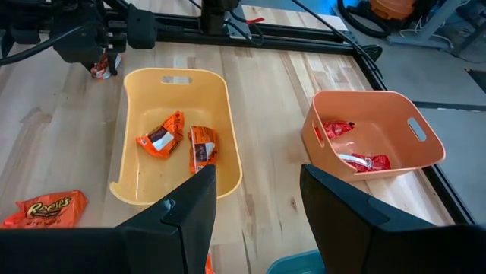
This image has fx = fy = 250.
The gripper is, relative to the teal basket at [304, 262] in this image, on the left.
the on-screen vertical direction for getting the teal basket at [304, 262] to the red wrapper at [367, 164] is up
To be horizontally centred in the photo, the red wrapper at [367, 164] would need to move left.
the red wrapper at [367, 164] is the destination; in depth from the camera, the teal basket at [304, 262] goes farther
